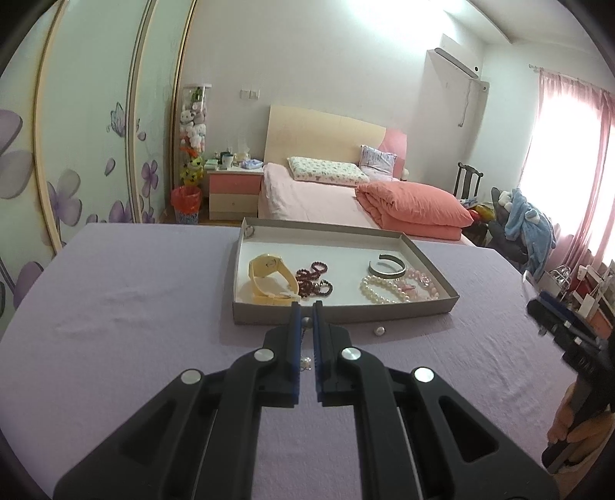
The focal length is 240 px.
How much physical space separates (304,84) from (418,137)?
140.6cm

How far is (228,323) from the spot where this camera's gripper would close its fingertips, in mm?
158

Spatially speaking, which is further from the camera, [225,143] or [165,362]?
[225,143]

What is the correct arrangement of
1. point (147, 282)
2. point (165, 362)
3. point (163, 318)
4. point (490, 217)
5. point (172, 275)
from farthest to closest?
point (490, 217), point (172, 275), point (147, 282), point (163, 318), point (165, 362)

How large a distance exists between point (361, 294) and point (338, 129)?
6.859ft

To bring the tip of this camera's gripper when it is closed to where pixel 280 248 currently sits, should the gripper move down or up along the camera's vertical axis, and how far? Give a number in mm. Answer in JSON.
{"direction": "up", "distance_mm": 39}

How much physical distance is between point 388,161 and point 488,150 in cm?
150.7

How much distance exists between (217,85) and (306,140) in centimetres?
99.0

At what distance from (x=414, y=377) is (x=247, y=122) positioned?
2.243 m

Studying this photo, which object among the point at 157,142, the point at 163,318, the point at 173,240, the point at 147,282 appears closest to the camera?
the point at 163,318

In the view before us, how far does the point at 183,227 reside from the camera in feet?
1.338

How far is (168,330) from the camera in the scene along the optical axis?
22.1 centimetres

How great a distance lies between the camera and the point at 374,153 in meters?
2.119

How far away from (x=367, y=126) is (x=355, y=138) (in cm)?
18.2

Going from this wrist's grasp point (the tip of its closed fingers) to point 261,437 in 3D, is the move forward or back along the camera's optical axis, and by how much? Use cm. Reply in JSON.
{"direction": "forward", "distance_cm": 2.0}

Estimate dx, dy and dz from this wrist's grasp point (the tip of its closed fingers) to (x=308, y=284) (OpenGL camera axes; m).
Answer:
(0.002, -0.011, -0.193)

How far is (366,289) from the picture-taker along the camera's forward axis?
33.9 centimetres

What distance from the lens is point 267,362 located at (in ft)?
0.225

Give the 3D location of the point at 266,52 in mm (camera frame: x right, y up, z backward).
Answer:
(-355, 1764, -1523)

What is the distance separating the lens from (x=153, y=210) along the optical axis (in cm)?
154.7

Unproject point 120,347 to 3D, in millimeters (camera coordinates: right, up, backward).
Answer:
(-203, -105, -180)

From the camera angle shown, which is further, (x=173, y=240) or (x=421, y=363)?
(x=173, y=240)

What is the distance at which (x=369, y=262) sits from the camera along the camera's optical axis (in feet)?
1.357

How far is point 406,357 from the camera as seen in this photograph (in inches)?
9.74

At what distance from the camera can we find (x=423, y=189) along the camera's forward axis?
1.358m

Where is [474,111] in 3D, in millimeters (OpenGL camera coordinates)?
(2252, 1877, -2158)

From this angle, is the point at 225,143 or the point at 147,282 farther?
the point at 225,143
